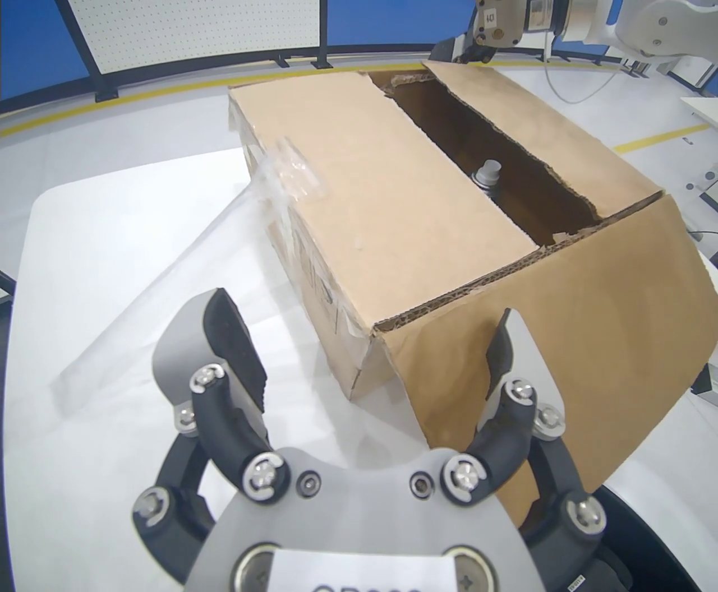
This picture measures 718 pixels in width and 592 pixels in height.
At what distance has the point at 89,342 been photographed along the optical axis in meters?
0.250

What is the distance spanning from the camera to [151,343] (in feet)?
0.837

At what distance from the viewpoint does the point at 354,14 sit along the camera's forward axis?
1.778m

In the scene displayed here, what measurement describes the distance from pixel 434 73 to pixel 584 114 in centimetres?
321.2

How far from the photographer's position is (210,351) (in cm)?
8.4

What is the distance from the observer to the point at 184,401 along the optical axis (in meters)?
0.081

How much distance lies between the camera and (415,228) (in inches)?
5.40

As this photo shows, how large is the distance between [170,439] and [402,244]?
25.0cm

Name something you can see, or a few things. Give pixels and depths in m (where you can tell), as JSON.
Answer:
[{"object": "grey cap", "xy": [487, 170]}, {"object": "table", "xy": [113, 224], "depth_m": 0.320}]

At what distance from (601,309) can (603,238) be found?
0.042 meters

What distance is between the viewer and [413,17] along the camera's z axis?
76.46 inches

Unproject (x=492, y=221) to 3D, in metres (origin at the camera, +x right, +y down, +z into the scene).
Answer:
(0.069, -0.041, 0.144)

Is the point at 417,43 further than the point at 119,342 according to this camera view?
Yes

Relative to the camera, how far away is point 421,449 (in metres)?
0.239

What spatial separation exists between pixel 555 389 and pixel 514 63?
3.810 m

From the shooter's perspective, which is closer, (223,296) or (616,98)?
(223,296)

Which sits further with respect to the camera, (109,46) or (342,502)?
(109,46)

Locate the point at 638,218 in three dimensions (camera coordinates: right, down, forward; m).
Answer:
(0.182, -0.053, 0.165)
